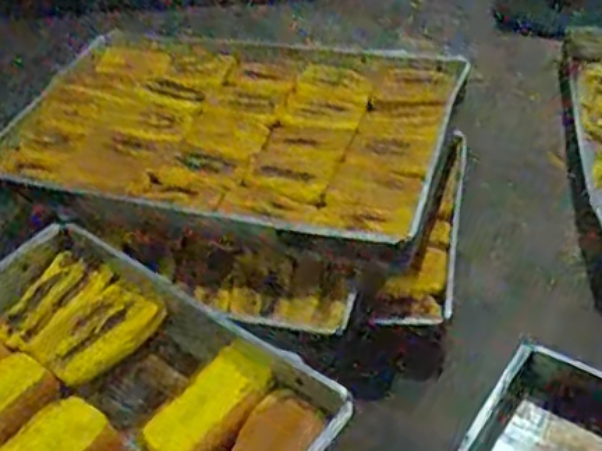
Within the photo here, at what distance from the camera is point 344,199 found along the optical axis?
931 millimetres

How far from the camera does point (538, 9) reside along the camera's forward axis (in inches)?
55.33

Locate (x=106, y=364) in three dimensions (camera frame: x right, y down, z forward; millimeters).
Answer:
(-178, 127, 710)

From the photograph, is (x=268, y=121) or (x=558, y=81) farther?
(x=558, y=81)

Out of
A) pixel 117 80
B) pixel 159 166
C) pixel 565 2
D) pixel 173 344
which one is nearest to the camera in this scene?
pixel 173 344

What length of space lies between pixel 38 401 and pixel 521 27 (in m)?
1.102

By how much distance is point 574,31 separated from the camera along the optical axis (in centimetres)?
139.3

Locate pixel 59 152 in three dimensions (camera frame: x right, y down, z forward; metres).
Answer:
(-0.327, -0.099, 1.049)

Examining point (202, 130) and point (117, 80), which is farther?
point (117, 80)

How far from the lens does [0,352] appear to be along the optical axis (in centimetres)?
71.8

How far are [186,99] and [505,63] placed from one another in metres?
0.565

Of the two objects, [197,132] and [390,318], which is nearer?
[390,318]

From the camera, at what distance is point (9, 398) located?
66.0 cm

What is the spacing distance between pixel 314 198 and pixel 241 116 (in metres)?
0.223

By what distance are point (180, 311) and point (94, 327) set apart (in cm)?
8.2

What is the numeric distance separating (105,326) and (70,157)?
388 millimetres

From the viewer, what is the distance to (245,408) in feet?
2.099

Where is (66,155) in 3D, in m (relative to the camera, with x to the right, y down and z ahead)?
(-0.317, -0.095, 1.047)

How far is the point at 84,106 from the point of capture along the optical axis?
1.103 metres

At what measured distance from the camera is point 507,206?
1.054m

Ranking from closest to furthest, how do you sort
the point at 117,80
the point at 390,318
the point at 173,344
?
the point at 173,344, the point at 390,318, the point at 117,80

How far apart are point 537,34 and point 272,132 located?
23.93 inches

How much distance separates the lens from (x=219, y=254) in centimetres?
91.0
